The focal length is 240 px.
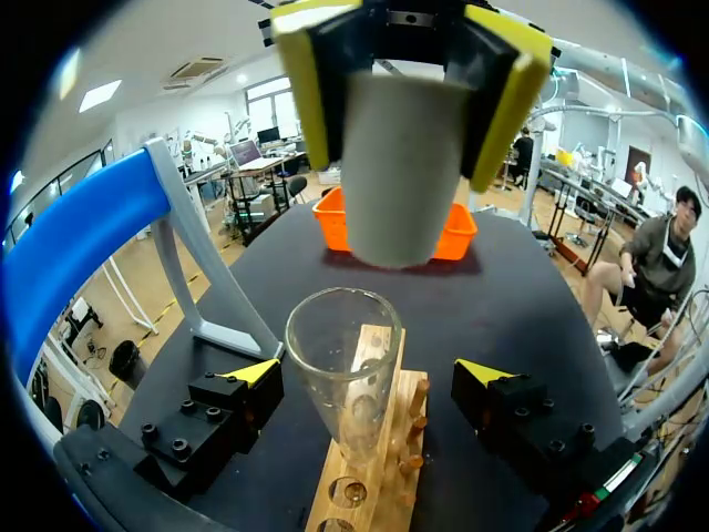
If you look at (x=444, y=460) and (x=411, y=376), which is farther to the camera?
(x=411, y=376)

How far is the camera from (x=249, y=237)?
212.6 cm

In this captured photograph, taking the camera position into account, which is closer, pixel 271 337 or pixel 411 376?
pixel 411 376

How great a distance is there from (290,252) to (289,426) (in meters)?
0.341

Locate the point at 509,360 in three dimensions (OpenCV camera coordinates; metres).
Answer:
(0.178, 0.104, 0.242)

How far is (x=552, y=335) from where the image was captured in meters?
0.260

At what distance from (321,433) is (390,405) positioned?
75 millimetres

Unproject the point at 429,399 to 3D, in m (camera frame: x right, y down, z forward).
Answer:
(0.066, 0.129, 0.219)

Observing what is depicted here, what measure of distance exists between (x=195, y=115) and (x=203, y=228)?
552.4 centimetres

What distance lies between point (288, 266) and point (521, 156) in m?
4.359

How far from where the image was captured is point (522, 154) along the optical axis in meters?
2.985

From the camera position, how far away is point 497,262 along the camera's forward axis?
0.410 metres

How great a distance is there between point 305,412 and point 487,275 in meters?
0.357

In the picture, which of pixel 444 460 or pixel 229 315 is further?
pixel 229 315

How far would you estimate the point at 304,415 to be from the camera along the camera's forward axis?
0.209 m

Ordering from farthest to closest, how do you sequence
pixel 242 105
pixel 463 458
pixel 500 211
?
pixel 242 105 > pixel 500 211 > pixel 463 458

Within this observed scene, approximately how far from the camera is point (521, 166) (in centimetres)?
311.2

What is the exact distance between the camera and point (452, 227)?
19.53 inches

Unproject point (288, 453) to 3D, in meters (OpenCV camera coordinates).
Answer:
(-0.076, 0.172, 0.173)

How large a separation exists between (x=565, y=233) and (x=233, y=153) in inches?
149.46

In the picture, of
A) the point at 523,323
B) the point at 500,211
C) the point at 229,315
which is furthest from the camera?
the point at 500,211

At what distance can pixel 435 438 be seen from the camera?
0.183 metres

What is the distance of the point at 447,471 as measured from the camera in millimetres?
153
